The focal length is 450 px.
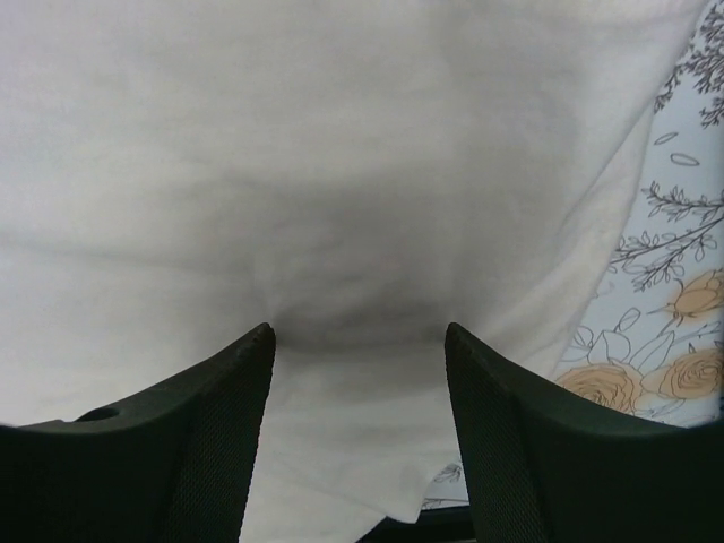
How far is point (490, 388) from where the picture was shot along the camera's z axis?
95mm

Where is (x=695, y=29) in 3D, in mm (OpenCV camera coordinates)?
(81, -60, 108)

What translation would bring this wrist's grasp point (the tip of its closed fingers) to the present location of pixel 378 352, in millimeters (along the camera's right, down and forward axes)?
(7, 8, 12)

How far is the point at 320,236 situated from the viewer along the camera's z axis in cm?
13.7

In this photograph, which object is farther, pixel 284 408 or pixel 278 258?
pixel 284 408

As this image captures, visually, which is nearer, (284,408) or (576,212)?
(576,212)

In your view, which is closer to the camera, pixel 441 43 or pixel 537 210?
pixel 441 43

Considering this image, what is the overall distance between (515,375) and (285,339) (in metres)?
0.09

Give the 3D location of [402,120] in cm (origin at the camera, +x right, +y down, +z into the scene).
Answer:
(1.1, -4.2, 11.9)

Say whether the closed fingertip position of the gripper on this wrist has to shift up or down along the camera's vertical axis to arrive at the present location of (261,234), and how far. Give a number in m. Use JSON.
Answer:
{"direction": "up", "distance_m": 0.032}

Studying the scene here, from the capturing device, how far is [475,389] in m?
0.11

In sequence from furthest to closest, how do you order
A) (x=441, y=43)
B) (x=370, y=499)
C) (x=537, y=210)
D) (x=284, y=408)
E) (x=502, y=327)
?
1. (x=370, y=499)
2. (x=284, y=408)
3. (x=502, y=327)
4. (x=537, y=210)
5. (x=441, y=43)

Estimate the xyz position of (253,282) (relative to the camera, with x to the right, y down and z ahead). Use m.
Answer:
(-0.035, 0.002, 0.145)

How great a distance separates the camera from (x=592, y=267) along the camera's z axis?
0.14 meters

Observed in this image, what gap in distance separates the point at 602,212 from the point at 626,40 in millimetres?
46

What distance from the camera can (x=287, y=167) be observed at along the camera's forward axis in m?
0.12

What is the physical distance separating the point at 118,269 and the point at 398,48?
108mm

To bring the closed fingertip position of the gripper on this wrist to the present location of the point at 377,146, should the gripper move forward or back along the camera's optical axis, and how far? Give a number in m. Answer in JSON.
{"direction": "back", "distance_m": 0.027}

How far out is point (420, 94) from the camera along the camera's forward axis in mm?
115

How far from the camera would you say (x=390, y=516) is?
21.4cm

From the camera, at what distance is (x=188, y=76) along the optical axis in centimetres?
11.3

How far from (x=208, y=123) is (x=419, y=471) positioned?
6.46 inches

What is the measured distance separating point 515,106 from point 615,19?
0.03m

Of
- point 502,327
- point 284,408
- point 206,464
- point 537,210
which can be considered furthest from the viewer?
point 284,408

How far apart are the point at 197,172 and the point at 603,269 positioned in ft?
0.42

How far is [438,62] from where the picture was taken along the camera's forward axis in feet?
0.36

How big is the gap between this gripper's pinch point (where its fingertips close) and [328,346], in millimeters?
16
